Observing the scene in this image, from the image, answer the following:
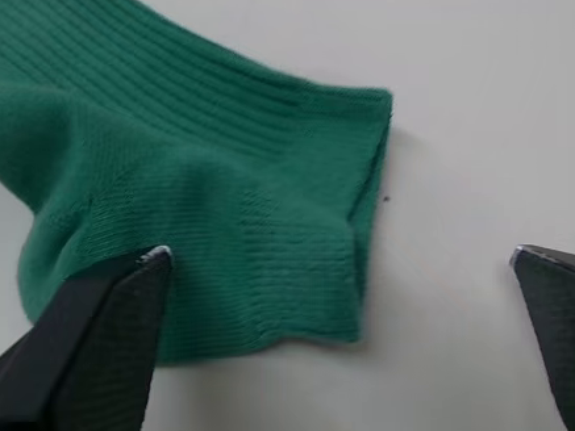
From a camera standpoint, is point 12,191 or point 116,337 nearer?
point 116,337

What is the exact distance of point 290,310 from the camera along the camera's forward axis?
0.10m

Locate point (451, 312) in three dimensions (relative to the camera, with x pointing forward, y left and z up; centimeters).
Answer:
(11.2, -3.6, -2.1)

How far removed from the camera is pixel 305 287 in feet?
0.33

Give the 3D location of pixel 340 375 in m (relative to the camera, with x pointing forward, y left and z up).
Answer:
(0.107, -0.011, -0.033)

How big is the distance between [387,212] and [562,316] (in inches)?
2.01

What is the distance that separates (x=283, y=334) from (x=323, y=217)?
24 millimetres

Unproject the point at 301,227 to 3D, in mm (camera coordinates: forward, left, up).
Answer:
(102, -3, -2)

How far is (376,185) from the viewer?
113 mm

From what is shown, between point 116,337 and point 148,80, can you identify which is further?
point 148,80

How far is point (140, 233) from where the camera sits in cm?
10.5

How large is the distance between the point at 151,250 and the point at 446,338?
63 millimetres

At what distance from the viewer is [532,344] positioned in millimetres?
106

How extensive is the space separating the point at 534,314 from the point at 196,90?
90 mm

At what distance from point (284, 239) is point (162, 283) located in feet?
0.08

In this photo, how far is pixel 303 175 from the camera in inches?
4.51

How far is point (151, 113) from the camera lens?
128 millimetres

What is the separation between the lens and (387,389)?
0.10 metres

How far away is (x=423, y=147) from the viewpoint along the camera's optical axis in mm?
135

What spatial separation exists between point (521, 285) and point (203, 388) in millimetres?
66

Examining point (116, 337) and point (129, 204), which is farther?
point (129, 204)
